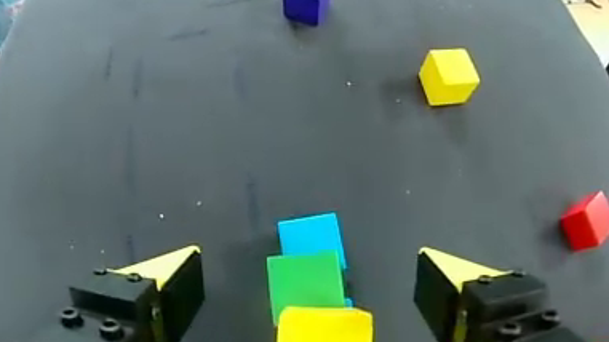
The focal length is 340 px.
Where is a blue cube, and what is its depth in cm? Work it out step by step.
Location: (312, 234)
Opposite edges: (282, 250), (341, 240)
Span in pixels = √((341 − 282)² + (250 − 240)²) = 60 px
Physical span ≈ 3.0 cm
Distance = focal length × physical span / span in pixels = 340 × 3.0 / 60 = 17.0 cm
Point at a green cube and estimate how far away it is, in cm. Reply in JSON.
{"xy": [301, 280], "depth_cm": 12.8}
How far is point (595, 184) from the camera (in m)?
0.207
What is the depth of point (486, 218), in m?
0.199
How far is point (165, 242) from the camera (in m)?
0.189
